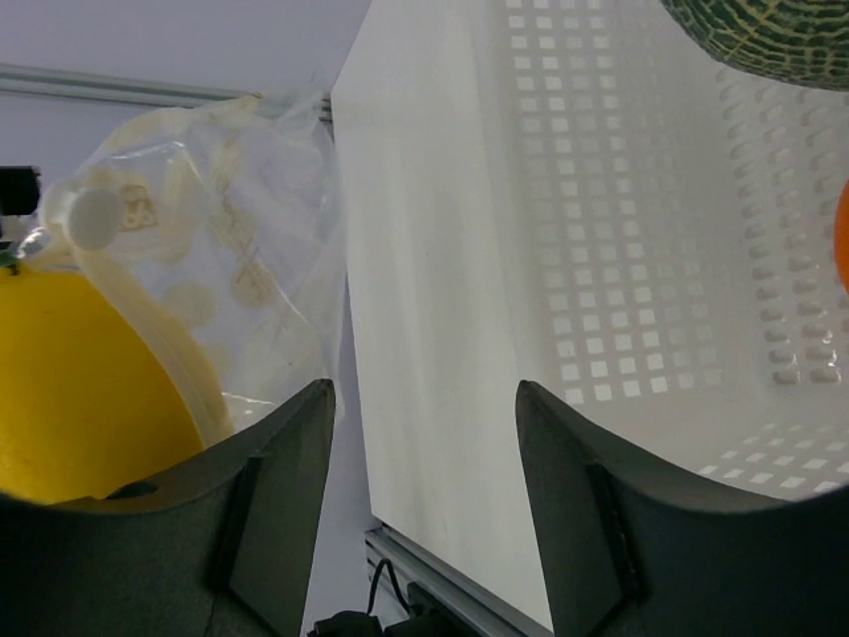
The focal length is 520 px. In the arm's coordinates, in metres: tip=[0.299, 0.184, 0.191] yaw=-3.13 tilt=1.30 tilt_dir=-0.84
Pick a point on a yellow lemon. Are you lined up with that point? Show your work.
Yellow lemon: pixel (96, 418)
Spot straight below the gripper: (423, 391)
Offset right in the image: about -0.002 m
Offset up in the image: about 0.000 m
Image right, in the arm's axes = (cos(yaw), sin(yaw)) = (cos(-3.13), sin(-3.13)) = (-1.000, -0.012)
Image up, in the arm's axes = (-sin(yaw), cos(yaw)) = (0.012, -1.000)
Move = offset right * image right + offset up * image up = -0.002 * (-1.000, -0.012) + 0.000 * (0.012, -1.000) = (0.002, 0.000) m
Target = tip + move = (0.299, 0.184) + (0.002, 0.000) = (0.301, 0.184) m
Distance to move = sqrt(0.002^2 + 0.000^2) = 0.002 m
Lined up (within 0.02 m)? 0.002 < 0.02, so yes
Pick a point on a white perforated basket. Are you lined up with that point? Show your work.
White perforated basket: pixel (670, 191)
Spot straight below the gripper: (423, 391)
Offset right in the image: about -0.054 m, ignoring height (the point only appears right of the landing spot because of the viewpoint)
Offset up in the image: about 0.078 m
Image right, in the arm's axes = (cos(yaw), sin(yaw)) = (cos(-3.13), sin(-3.13)) = (-1.000, -0.012)
Image up, in the arm's axes = (-sin(yaw), cos(yaw)) = (0.012, -1.000)
Move = offset right * image right + offset up * image up = -0.054 * (-1.000, -0.012) + 0.078 * (0.012, -1.000) = (0.055, -0.077) m
Target = tip + move = (0.299, 0.184) + (0.055, -0.077) = (0.354, 0.107) m
Distance to move = sqrt(0.055^2 + (-0.077)^2) = 0.095 m
Lined up (within 0.02 m)? 0.095 >= 0.02, so no
